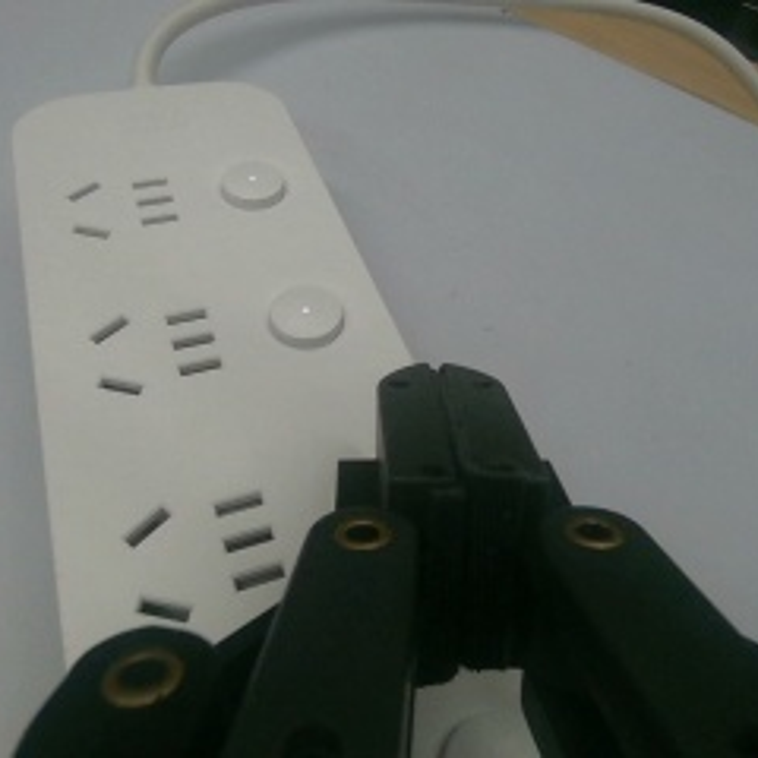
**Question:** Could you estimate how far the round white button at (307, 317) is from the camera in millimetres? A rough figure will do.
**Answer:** 134

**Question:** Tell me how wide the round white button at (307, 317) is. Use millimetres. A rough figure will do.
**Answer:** 14

